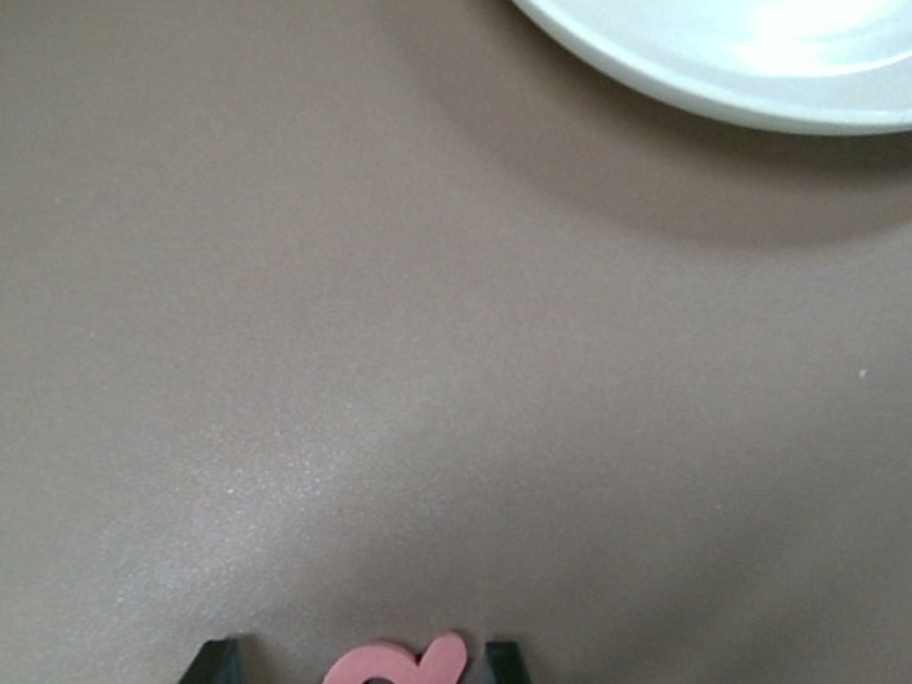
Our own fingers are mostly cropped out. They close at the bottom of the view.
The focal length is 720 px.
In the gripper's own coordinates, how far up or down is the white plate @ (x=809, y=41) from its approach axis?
6.1 inches up.
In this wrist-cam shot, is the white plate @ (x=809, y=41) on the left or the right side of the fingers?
right
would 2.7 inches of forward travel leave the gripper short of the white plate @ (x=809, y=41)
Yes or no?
No.
